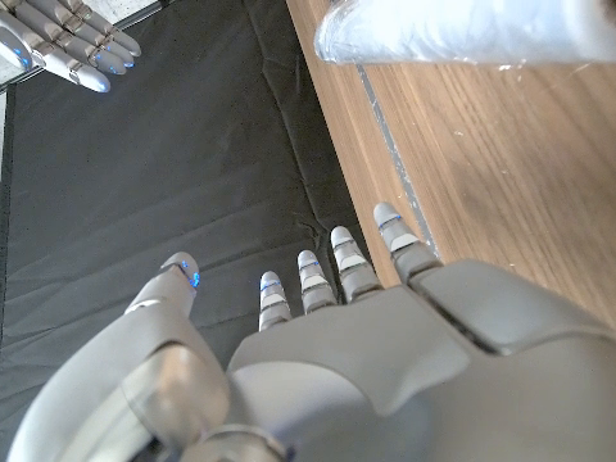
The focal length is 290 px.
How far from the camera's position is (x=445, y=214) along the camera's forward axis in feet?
0.811

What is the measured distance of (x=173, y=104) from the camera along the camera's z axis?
0.671 meters

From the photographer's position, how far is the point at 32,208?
25.34 inches

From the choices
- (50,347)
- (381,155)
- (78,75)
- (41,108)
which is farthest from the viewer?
(41,108)

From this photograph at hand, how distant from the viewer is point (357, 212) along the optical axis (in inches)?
21.72

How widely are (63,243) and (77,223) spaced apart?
5.2 centimetres

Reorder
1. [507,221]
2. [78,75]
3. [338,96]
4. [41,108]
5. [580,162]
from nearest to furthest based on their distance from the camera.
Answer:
1. [580,162]
2. [507,221]
3. [78,75]
4. [338,96]
5. [41,108]

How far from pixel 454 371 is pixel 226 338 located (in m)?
0.541

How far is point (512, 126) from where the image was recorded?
0.527 ft

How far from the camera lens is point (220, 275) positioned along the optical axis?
564 mm

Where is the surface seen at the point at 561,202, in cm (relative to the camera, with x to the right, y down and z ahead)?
(11.5, -1.2, 14.6)

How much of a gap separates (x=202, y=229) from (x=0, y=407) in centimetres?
56.3

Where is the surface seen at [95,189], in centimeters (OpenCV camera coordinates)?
(-51.2, -9.3, 63.6)

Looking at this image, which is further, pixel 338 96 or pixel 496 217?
pixel 338 96

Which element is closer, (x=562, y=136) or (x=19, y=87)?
(x=562, y=136)

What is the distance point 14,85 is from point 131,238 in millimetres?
637

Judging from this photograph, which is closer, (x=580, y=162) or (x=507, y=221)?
(x=580, y=162)

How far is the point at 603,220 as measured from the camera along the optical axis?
130 mm

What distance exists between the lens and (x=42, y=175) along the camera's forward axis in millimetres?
665

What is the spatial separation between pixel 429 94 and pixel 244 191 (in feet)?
1.446

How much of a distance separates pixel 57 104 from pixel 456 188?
0.979 meters

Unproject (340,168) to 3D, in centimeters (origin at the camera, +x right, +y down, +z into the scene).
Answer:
(6.5, -11.9, 61.0)

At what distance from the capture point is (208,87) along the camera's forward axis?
67.3 centimetres
